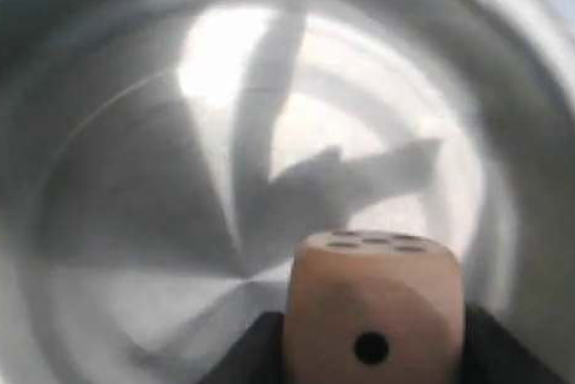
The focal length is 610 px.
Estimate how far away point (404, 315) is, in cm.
10.1
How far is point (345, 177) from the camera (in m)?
0.166
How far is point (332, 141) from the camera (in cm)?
16.4
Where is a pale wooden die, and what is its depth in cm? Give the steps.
Position in the image: (374, 321)
Edges: (284, 322), (463, 338)
Size in the image = sqrt((463 - 284)^2 + (338 - 322)^2) = 180 px
Real size: about 3.0 cm
Distance from the camera = focal length * real size / size in the image = 610 * 3.0 / 180 = 10.2 cm
